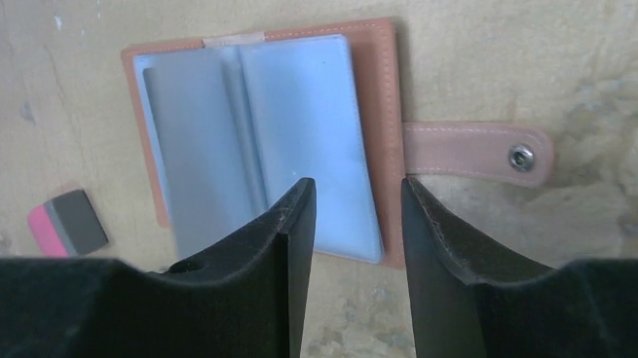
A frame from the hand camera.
Which direction in the picture, right or left, would the pink-and-grey eraser travel if it were pushed directly away from the gripper?
Answer: Left
If the right side of the image is trimmed away right up to the gripper, is the pink-and-grey eraser removed?
Answer: No
